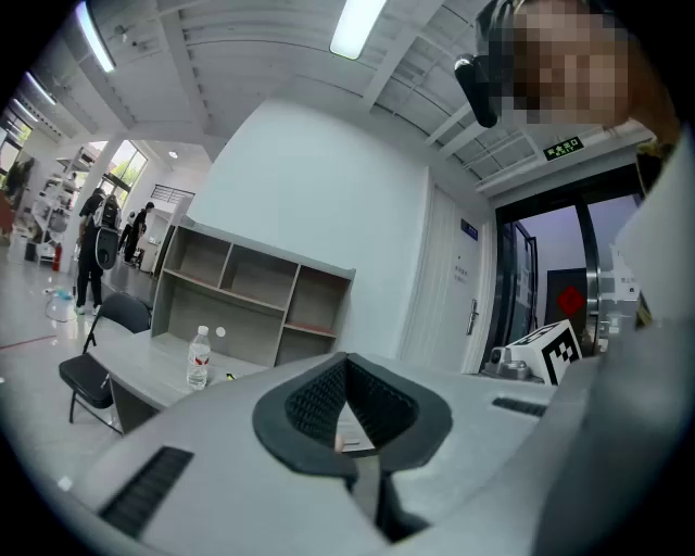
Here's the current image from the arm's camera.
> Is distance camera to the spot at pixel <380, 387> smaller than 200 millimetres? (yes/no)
yes
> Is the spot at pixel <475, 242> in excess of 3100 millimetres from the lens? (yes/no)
no
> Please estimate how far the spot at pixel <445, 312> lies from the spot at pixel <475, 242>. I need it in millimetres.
813 millimetres
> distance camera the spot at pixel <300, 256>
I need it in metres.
0.832 metres
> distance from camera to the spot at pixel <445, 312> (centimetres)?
116.9 centimetres
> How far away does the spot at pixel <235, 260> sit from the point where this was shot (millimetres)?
686 millimetres
